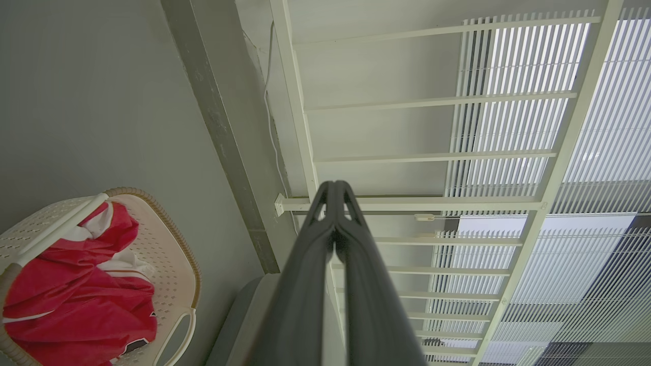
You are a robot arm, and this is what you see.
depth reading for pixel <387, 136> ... 1058 millimetres
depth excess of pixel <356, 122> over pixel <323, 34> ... 174 millimetres
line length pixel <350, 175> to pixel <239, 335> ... 739 millimetres
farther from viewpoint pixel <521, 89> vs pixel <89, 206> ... Pixel <521, 89>
